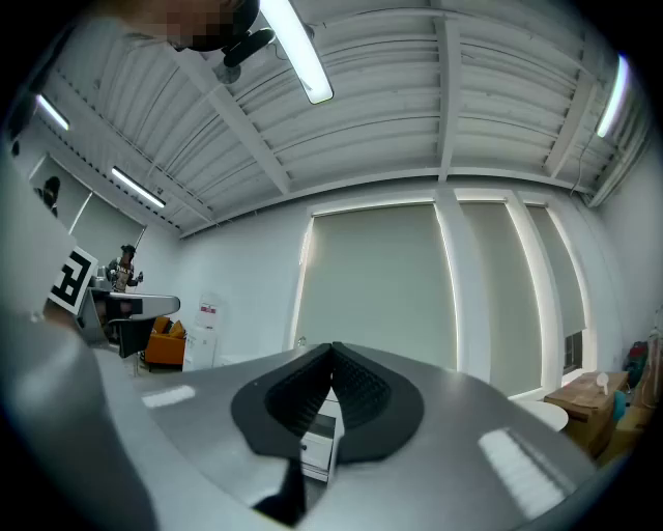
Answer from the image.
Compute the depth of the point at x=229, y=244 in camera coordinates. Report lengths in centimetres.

Roughly 231.9 centimetres

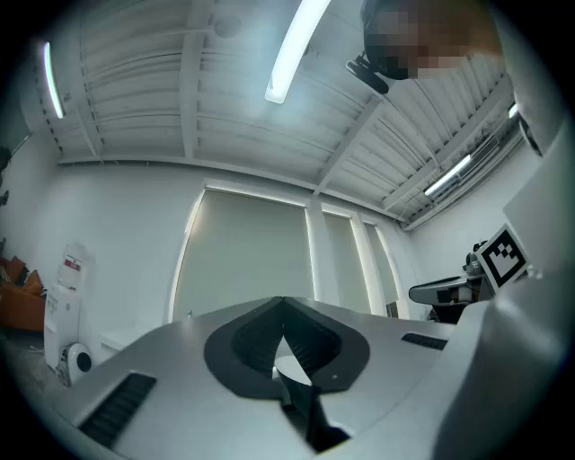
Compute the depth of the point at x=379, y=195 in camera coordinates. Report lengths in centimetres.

Roughly 257.9 centimetres

